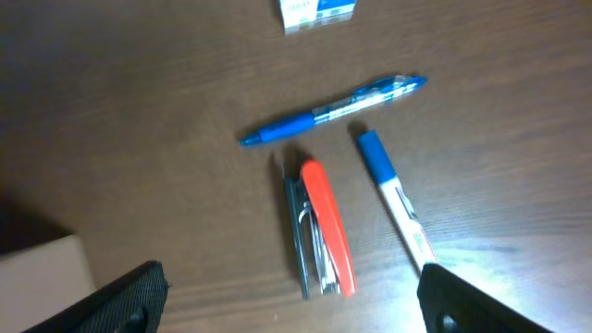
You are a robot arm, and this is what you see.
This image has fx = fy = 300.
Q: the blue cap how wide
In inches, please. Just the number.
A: 0.6
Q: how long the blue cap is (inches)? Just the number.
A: 1.5
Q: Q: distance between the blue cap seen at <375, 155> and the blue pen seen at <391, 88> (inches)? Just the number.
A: 2.0
